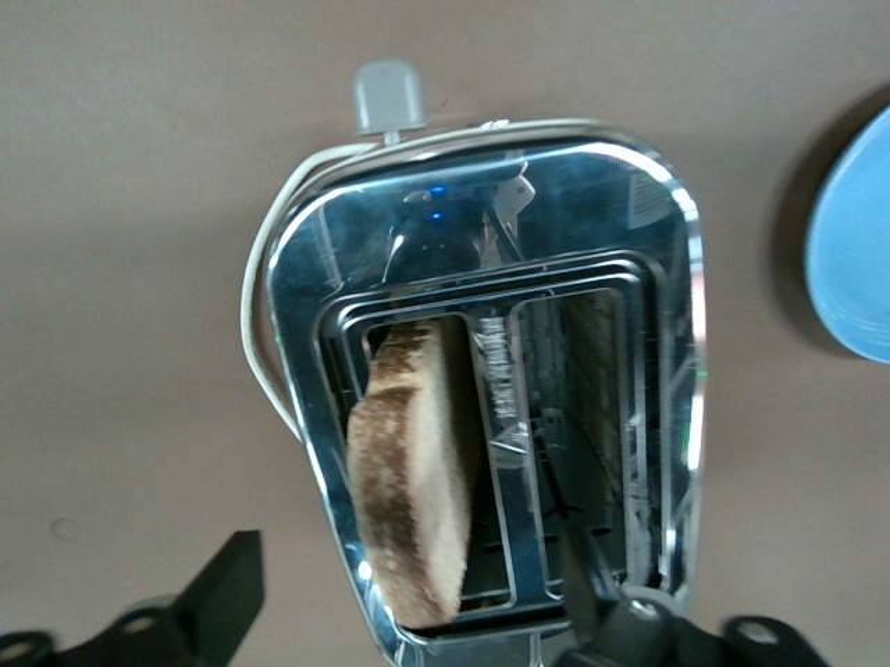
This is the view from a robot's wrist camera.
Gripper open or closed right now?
Open, jaws spread wide.

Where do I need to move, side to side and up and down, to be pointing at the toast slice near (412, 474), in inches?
0.0 inches left and 0.8 inches up

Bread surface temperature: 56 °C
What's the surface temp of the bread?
The bread's surface is at 56 °C.

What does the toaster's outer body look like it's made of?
It looks like shiny, polished metal.

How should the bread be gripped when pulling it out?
Gently, so it doesn't get crushed.

